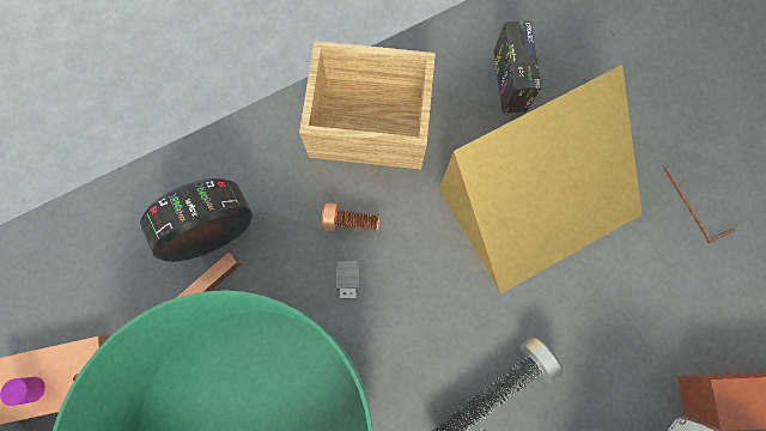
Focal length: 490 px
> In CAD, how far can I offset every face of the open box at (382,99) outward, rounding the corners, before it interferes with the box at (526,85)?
7.0 cm
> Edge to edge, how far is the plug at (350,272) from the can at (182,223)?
8.4 cm
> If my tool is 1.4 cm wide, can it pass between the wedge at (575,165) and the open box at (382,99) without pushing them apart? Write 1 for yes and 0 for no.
1
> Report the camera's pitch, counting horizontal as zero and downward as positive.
76°
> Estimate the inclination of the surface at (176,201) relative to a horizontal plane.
0°
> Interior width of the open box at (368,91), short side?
7.5 cm
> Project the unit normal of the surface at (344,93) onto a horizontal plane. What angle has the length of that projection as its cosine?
90°
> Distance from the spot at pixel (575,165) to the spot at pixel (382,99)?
19.1 cm
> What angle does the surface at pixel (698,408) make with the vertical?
0°
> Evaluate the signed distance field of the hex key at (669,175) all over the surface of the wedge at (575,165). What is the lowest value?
4.2 cm
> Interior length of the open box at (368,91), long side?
9.5 cm
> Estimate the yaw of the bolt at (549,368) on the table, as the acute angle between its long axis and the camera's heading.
54°
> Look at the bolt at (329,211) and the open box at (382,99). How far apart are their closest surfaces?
4.7 cm
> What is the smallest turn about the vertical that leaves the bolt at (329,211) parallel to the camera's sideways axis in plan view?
7°
